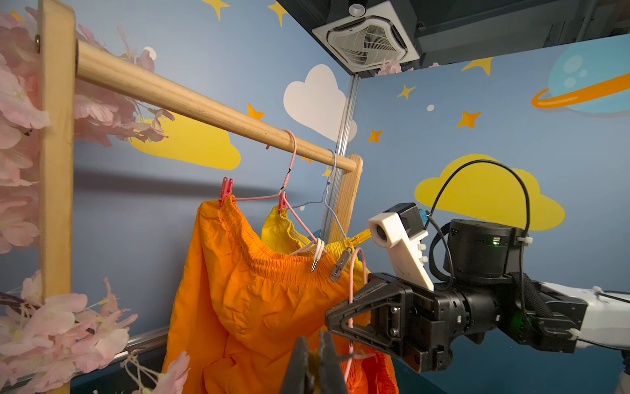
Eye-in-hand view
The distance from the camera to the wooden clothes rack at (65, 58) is 6.4 inches.
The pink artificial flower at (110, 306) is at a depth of 8.1 inches.
